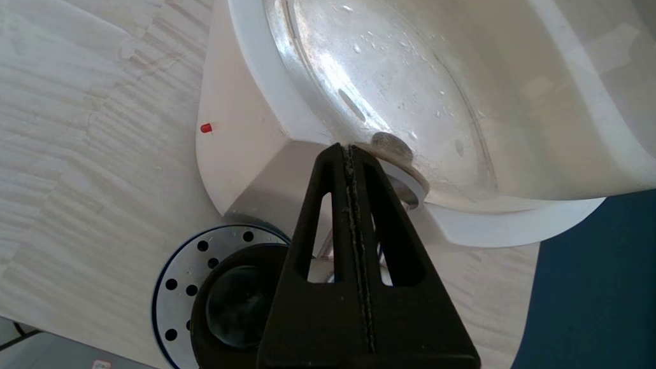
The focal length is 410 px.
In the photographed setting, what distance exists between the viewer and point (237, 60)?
0.134 metres

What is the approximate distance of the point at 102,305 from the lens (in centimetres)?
30.2

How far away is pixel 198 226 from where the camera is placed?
337mm

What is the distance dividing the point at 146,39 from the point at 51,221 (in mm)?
175

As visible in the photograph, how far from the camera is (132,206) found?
32.3cm

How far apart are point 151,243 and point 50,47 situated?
0.610 ft

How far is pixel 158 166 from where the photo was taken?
0.336 m

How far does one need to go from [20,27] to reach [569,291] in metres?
0.920

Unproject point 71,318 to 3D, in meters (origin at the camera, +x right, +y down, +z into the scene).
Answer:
(-0.192, 0.100, 0.293)

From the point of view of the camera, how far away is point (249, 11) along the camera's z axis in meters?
0.135

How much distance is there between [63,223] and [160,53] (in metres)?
0.166

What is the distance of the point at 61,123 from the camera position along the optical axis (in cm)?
31.7

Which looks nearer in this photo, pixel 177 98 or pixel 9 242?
pixel 9 242

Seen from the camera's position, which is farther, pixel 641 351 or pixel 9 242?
pixel 641 351

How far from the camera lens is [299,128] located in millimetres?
126

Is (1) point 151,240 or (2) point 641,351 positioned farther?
(2) point 641,351

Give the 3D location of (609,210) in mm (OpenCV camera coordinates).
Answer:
(595, 56, 890)
